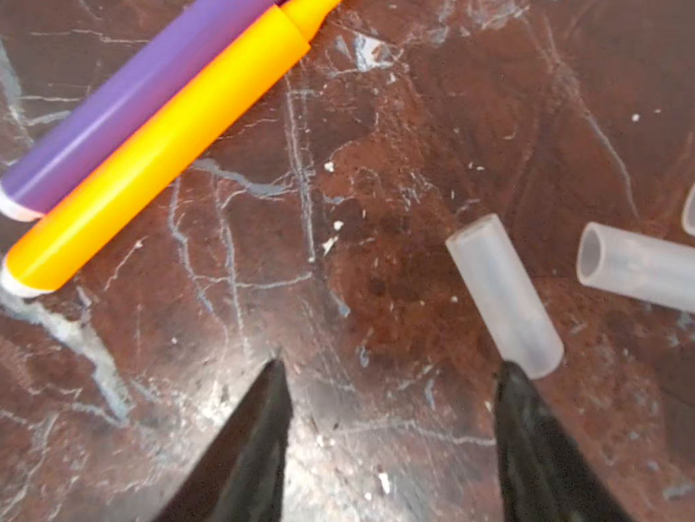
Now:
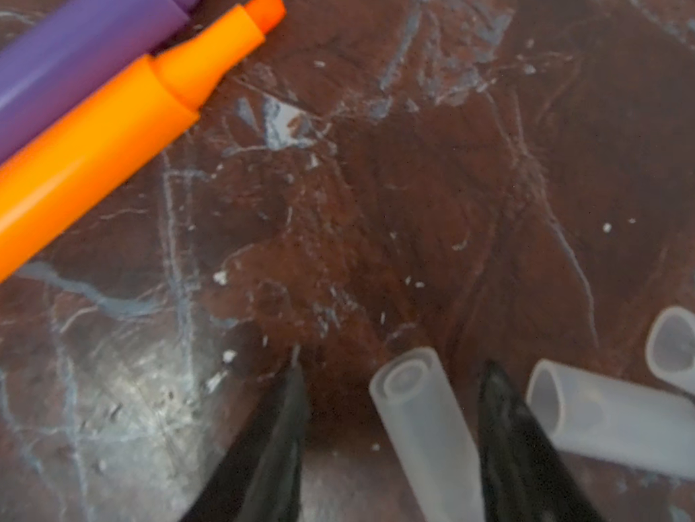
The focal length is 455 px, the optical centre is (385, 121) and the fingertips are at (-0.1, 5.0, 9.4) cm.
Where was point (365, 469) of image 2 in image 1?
[446, 316]
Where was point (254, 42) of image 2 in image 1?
out of view
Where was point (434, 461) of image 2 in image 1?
[500, 295]
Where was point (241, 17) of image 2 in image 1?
out of view
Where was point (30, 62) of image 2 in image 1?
[200, 17]
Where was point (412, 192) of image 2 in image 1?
[468, 97]
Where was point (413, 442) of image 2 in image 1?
[485, 284]
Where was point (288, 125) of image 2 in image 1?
[372, 53]
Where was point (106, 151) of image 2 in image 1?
[252, 69]
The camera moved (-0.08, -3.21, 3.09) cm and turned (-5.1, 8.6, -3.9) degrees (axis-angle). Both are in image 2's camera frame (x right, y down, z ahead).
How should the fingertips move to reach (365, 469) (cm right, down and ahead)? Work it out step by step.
Same point in image 1: (446, 316)
Lens distortion: small
Without the rotation = (446, 316) rotated by (5.1, -8.6, 3.9) degrees = (365, 270)
Shift in y = 270 - 469 = -199 px
Pixels from centre = 270 - 121 = 149 px
Depth = (focal length * move down - pixels from centre * move ahead) / shift = (455 * (-3.21) - 149 * 3.09) / (-199) = (-1460.55 - 460.41) / (-199) = -1920.96 / (-199) = 9.7 cm
Right of the camera ~ -0.4 cm
Down from the camera ~ 6.9 cm
From the fingertips = (right, down, depth) - fingertips = (-0.4, 6.9, 9.7) - (-0.1, 5.0, 9.4) = (-0.3, 1.9, 0.3) cm
If I closed now, would that point be between the fingertips? maybe
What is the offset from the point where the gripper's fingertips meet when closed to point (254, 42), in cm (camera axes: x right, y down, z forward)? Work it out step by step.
Same point in image 1: out of view, so can't triangulate
Estimated depth ~ 9.1 cm
Right of the camera = (x - centre x) * depth / focal length = (254 - 385) * 9.1 / 455 = -2.6 cm
Down from the camera = (y - centre y) * depth / focal length = (42 - 121) * 9.1 / 455 = -1.6 cm
From the fingertips = (right, down, depth) - fingertips = (-2.6, -1.6, 9.1) - (-0.1, 5.0, 9.4) = (-2.5, -6.6, -0.3) cm
If I closed now, would that point be between the fingertips? no
